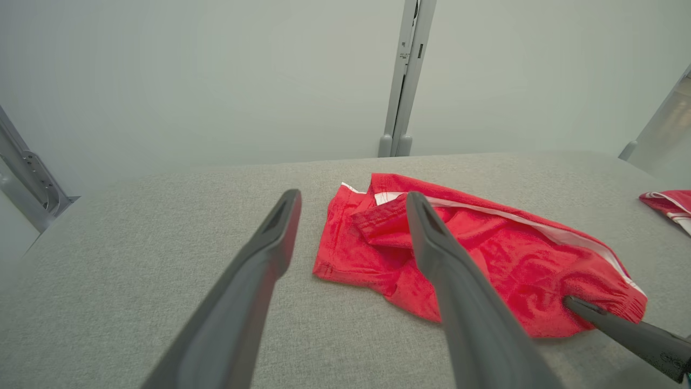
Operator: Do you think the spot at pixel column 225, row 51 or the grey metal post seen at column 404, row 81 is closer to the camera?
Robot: spot at pixel column 225, row 51
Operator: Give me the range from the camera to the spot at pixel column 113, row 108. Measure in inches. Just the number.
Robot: 24.8
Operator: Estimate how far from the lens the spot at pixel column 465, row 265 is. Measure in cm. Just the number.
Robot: 7.3
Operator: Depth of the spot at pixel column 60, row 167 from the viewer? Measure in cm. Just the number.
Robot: 69.0
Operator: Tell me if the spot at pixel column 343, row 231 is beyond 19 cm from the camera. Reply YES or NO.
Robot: YES
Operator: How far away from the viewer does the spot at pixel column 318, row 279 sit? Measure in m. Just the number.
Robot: 0.268
